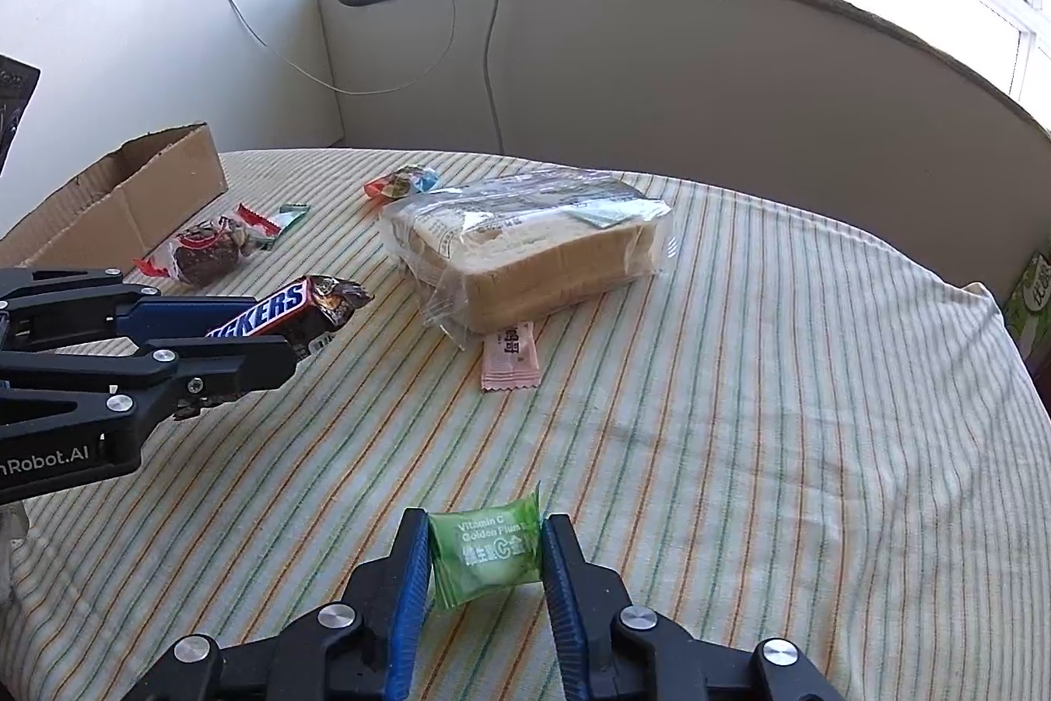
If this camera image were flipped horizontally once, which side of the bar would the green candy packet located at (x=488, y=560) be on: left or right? left
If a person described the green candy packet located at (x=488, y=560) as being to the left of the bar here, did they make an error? yes
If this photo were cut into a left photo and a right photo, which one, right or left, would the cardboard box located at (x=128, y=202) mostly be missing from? right
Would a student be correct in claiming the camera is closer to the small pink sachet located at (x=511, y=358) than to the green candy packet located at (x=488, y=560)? no
